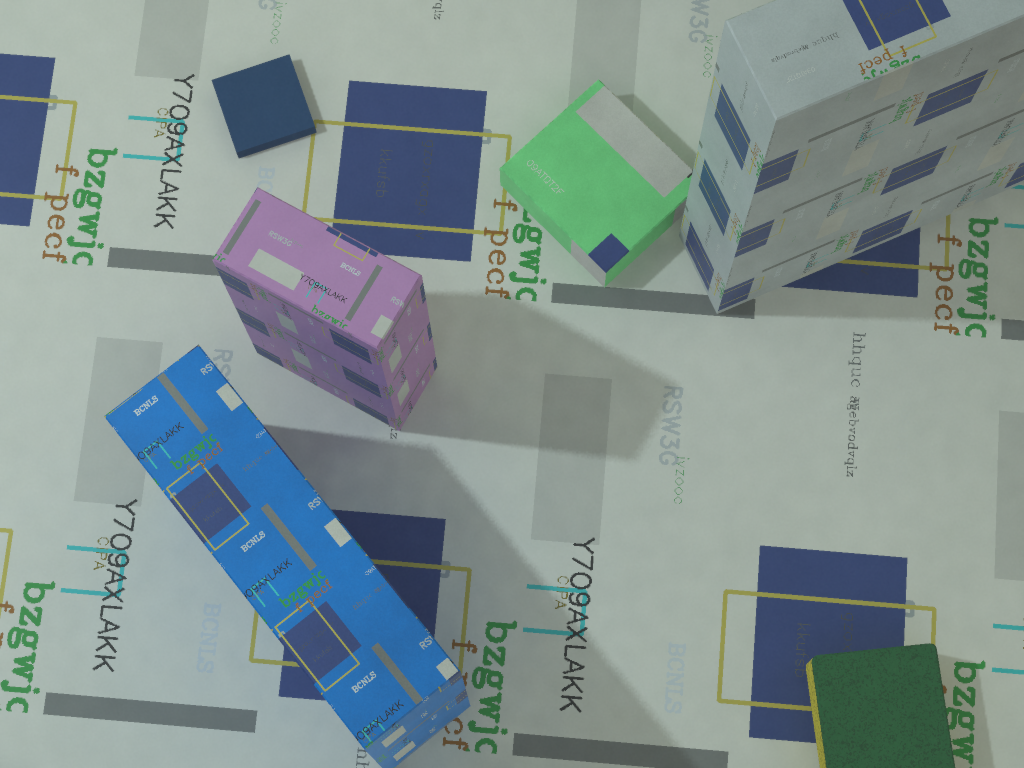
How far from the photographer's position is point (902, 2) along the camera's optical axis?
0.886 metres

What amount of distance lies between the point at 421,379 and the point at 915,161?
28.7 cm

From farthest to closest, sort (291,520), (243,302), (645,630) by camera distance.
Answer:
1. (645,630)
2. (243,302)
3. (291,520)

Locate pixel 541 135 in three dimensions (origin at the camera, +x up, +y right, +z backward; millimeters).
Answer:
(139, 16, -1150)

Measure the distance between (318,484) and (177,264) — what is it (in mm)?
151

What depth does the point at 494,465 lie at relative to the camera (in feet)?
3.714

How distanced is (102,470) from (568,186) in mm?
301

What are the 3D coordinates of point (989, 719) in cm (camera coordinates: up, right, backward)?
(-17.8, 25.3, -109.5)

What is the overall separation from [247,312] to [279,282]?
81mm

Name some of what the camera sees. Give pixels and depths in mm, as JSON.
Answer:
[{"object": "box", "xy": [292, 558], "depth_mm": 960}]

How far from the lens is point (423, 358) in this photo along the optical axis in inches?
43.08

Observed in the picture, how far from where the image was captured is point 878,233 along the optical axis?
3.728 ft

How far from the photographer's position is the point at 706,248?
110.8cm

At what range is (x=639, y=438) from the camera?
1135 mm

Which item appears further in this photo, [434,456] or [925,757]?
[434,456]

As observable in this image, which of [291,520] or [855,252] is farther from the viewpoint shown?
[855,252]

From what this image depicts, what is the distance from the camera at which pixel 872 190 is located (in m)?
1.046

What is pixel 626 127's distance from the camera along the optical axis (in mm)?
1151
